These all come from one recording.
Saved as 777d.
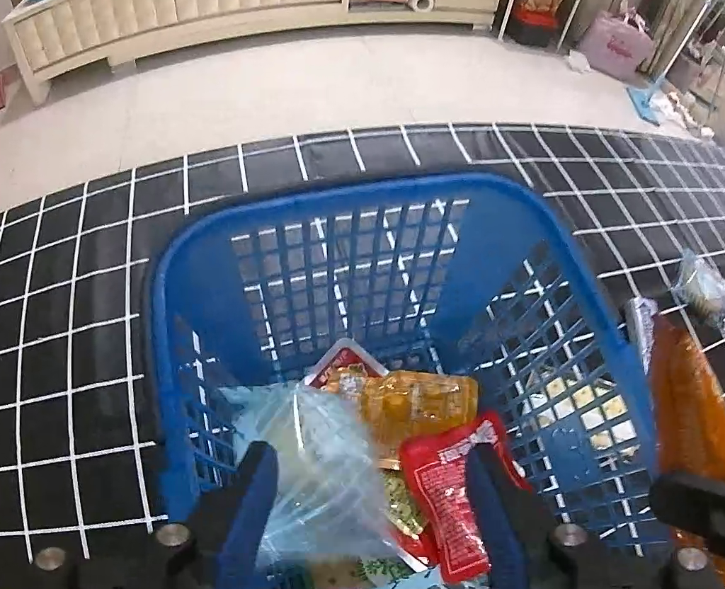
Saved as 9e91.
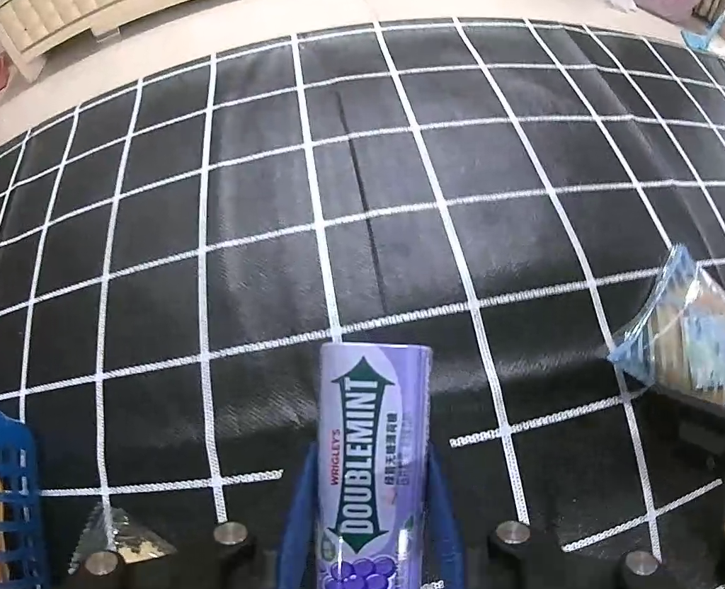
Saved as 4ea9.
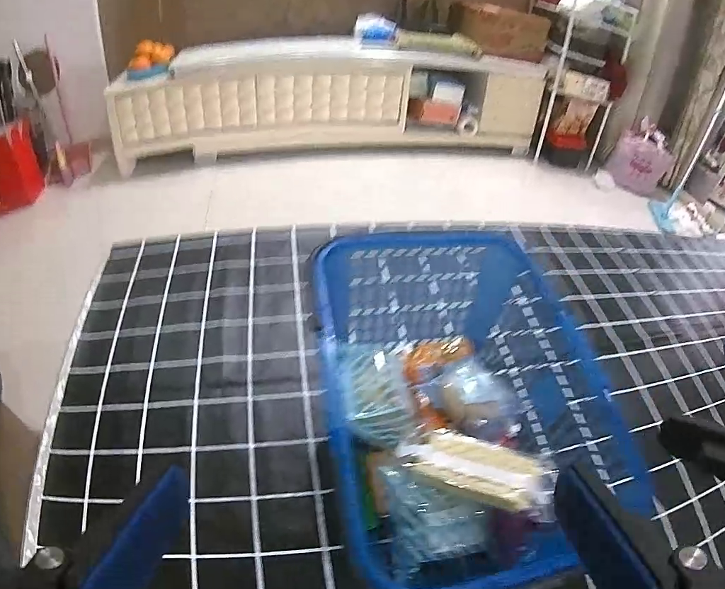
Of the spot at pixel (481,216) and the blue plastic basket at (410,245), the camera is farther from the spot at pixel (481,216).
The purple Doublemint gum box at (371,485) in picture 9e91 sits 101 millimetres from the camera.
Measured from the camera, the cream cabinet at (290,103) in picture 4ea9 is 1517 millimetres away.
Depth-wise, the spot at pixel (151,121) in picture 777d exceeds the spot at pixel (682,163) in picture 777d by 609 millimetres.
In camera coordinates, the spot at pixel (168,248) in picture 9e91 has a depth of 179 millimetres.
